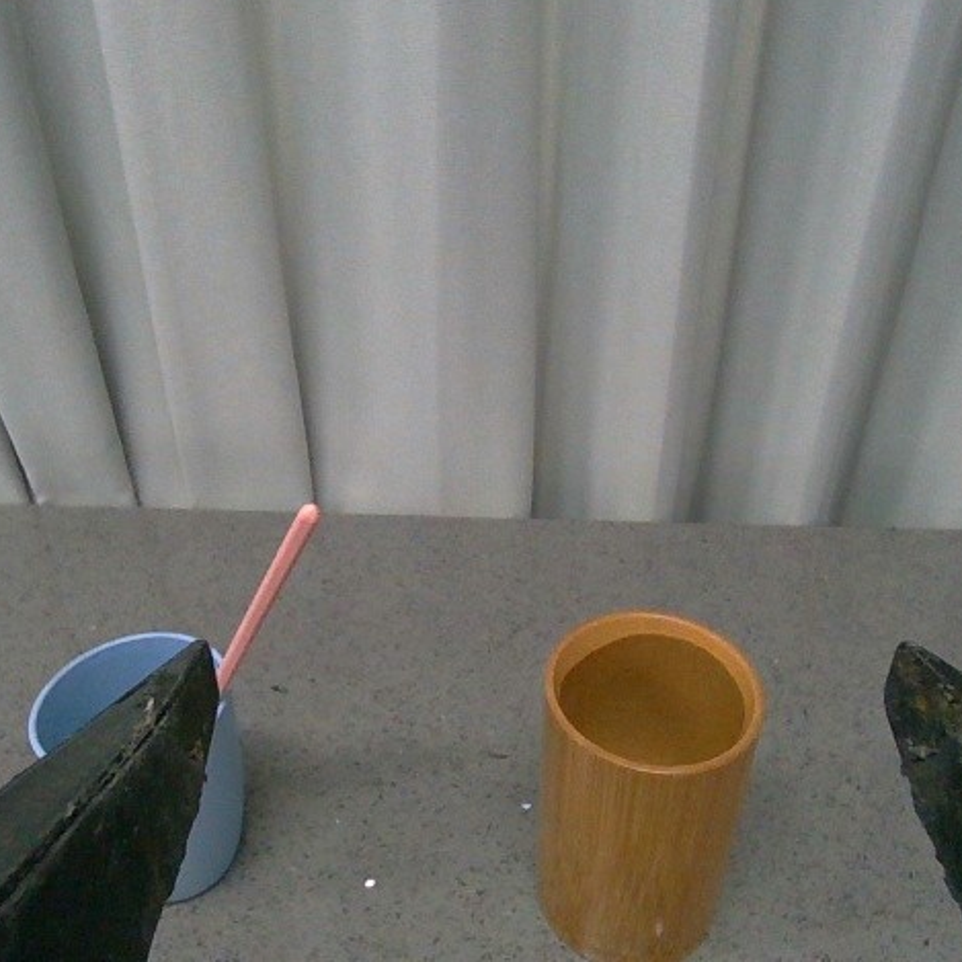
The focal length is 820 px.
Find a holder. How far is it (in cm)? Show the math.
Position in the image: (647, 788)
Edges: (540, 783), (745, 791)
Apparent size = √((745 - 540)² + (791 - 783)²) = 205 px
Actual size ≈ 7.7 cm
Distance from the camera = focal length × actual size / apparent size = 820 × 7.7 / 205 = 30.8 cm
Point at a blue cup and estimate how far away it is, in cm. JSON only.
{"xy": [97, 682], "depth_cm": 35.9}
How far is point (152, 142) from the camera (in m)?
0.489
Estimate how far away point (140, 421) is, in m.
0.627
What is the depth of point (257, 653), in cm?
50.9
